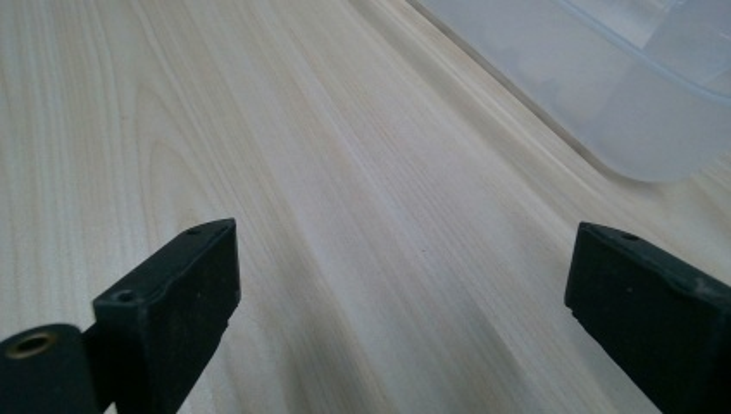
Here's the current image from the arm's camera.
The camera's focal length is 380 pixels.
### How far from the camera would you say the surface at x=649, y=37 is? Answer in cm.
approximately 20.2 centimeters

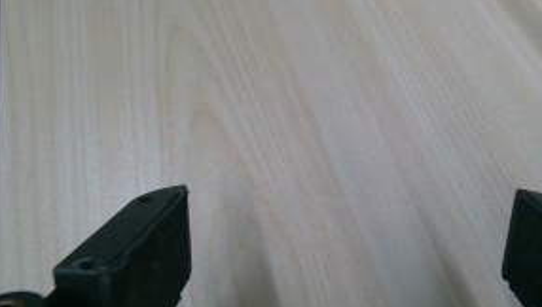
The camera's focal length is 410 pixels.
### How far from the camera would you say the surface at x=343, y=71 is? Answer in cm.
approximately 15.1 centimeters

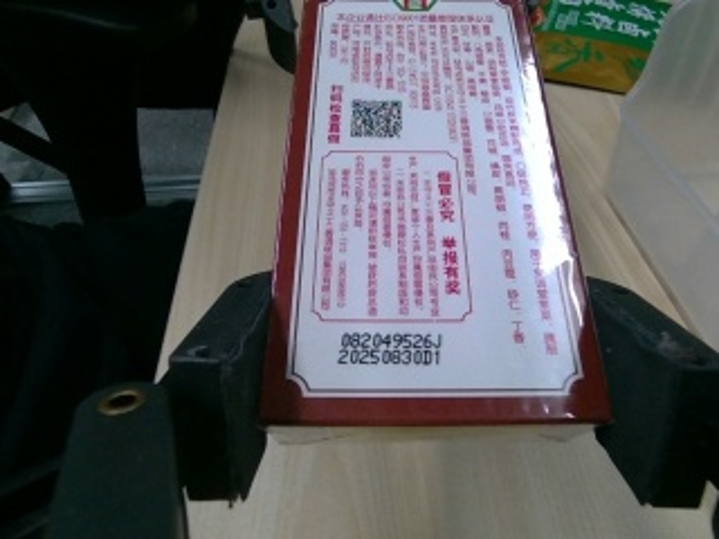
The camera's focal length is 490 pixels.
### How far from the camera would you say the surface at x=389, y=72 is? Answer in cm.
approximately 10.4 centimeters

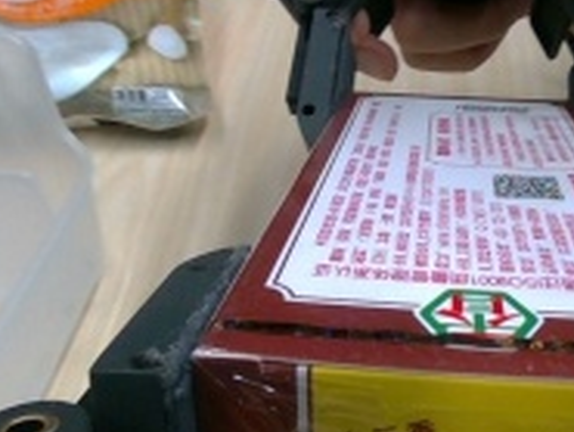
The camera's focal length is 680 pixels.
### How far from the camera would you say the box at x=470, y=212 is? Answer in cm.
approximately 9.5 centimeters

